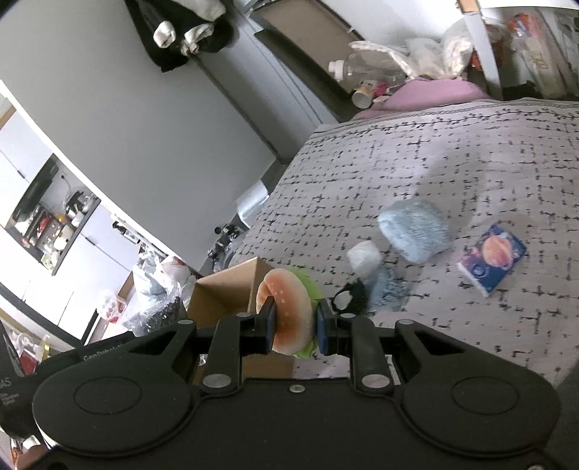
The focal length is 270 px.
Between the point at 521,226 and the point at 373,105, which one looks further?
the point at 373,105

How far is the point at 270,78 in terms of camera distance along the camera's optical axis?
47.32 inches

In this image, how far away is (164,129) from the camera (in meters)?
1.215

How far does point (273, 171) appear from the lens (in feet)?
5.687

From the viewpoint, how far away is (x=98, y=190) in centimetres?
104.2

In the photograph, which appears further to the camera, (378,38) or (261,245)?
(378,38)

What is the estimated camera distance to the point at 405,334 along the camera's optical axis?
0.253 ft

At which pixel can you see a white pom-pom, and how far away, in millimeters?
(364, 256), 346 millimeters

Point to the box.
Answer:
(226, 293)

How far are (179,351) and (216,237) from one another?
4.938 ft

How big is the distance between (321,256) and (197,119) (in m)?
1.289

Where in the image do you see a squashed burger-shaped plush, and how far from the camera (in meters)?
(288, 315), 0.124 meters

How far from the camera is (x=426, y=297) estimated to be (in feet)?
0.902

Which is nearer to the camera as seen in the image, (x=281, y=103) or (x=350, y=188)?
(x=350, y=188)

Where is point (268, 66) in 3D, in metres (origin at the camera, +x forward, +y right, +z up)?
(1.135, -0.141, 0.847)

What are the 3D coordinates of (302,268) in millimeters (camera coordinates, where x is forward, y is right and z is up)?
(444, 9, -49)

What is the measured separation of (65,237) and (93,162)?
1344mm

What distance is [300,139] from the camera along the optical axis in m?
1.513

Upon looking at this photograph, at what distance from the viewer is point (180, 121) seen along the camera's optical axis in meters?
1.268

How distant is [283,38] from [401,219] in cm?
67.3
